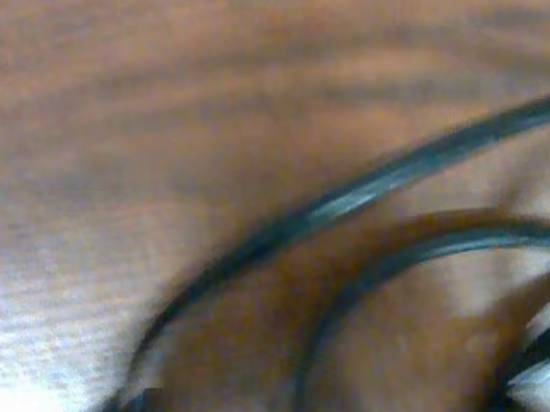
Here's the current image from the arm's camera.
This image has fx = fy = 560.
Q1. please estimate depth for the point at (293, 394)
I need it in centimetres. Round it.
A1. 10 centimetres

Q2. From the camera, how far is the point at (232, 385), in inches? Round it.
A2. 4 inches

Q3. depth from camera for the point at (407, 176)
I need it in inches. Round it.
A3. 3 inches

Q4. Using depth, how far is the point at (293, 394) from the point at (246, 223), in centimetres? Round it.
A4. 3 centimetres

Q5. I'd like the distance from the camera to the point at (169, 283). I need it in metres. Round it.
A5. 0.09 metres

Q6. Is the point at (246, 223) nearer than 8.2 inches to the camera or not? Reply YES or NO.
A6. YES

